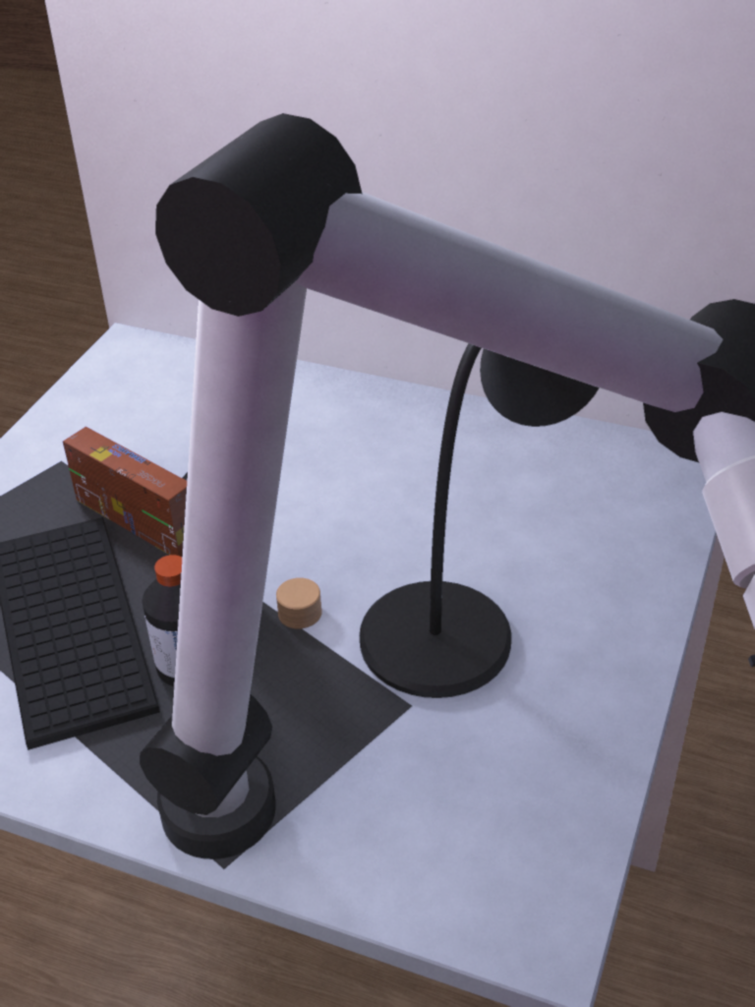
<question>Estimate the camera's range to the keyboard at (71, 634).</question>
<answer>1.29 m</answer>
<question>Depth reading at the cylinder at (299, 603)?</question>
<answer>1.29 m</answer>
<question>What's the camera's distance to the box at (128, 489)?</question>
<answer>1.37 m</answer>
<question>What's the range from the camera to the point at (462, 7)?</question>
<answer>1.30 m</answer>
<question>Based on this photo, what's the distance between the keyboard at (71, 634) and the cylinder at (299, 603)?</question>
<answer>0.24 m</answer>
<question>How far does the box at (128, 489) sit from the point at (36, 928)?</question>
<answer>1.05 m</answer>
